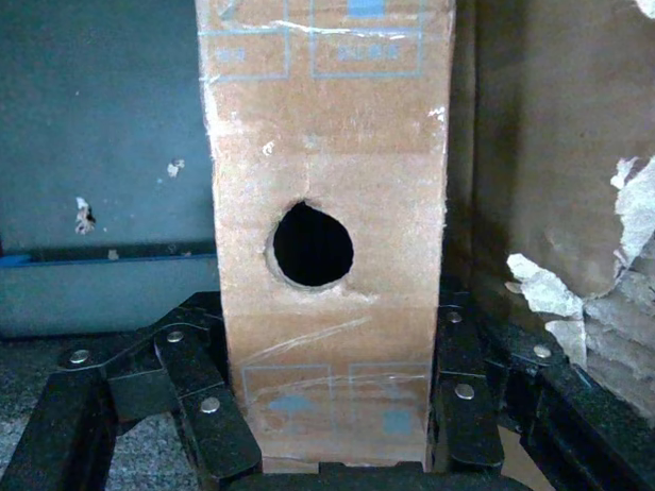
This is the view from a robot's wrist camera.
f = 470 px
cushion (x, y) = no cushion visible
the surface at (x=413, y=108) distance from lens (cm) = 9.1
distance the box @ (x=331, y=153) to the surface at (x=388, y=226) (cm) = 2.0
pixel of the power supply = no power supply visible
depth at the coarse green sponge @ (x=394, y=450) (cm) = coarse green sponge not visible
depth to the surface at (x=130, y=373) (cm) = 10.1
